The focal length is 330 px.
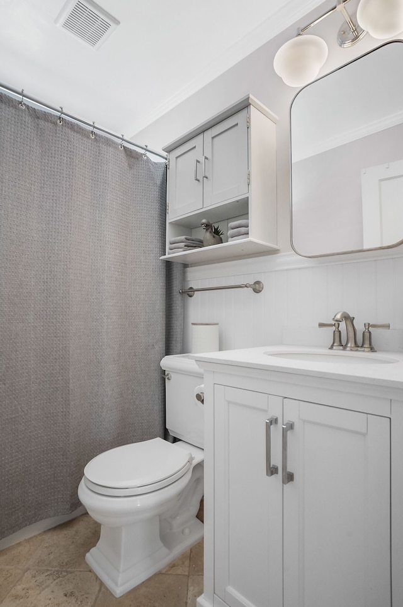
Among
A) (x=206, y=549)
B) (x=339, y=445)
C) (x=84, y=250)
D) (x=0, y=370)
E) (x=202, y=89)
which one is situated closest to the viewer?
(x=339, y=445)

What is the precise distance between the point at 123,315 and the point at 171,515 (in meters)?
0.98

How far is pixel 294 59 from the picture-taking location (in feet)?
4.52

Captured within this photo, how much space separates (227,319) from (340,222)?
0.76m

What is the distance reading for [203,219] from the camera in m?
1.79

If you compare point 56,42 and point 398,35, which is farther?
point 56,42

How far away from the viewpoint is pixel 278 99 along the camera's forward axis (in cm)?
162

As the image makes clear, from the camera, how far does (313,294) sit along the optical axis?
1.44 m

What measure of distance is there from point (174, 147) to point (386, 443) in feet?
5.74

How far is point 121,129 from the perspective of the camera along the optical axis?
2.54m

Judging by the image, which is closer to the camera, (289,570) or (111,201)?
(289,570)

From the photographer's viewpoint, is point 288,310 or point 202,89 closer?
point 288,310

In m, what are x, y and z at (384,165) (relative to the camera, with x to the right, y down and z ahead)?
(0.68, -0.51, 1.22)

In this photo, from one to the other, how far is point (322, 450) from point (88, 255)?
138 centimetres

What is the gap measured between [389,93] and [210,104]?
1072mm

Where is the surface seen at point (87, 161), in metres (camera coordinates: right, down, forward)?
(-0.59, -0.73, 1.70)

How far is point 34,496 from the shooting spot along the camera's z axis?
4.83 feet

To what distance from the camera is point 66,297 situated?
1.59 meters

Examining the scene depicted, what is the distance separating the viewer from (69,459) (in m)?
1.56

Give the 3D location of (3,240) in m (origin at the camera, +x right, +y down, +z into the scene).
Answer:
(-0.86, -0.27, 1.42)

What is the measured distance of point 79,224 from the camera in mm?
1652

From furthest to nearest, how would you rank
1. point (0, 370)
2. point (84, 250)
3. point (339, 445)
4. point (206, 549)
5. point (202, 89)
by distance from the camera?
point (202, 89) > point (84, 250) > point (0, 370) > point (206, 549) > point (339, 445)

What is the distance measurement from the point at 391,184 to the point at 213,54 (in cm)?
132
